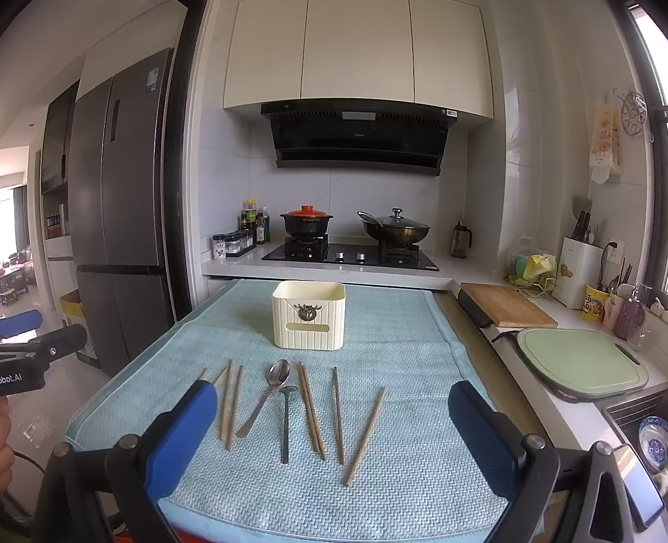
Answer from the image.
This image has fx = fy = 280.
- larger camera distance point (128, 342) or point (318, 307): point (128, 342)
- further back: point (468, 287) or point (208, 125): point (208, 125)
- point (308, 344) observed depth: 61.9 centimetres
